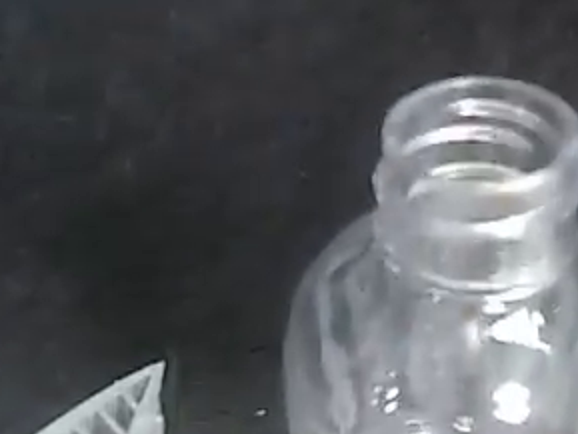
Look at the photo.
estimated 3D distance, the spot at pixel (111, 309) to the spot at pixel (133, 243) (cm) = 1.1
the spot at pixel (25, 323) depth from viewpoint (cm) = 11.2
the spot at pixel (437, 127) to the spot at pixel (113, 393) dist (cm) = 5.5
depth of the spot at pixel (111, 309) (cm) = 11.3
foreground pick, the spot at pixel (105, 125) vs the spot at pixel (113, 393) = spot at pixel (105, 125)
the spot at pixel (437, 127) depth from viewpoint (cm) = 10.1
range to the spot at pixel (133, 243) (cm) = 10.7
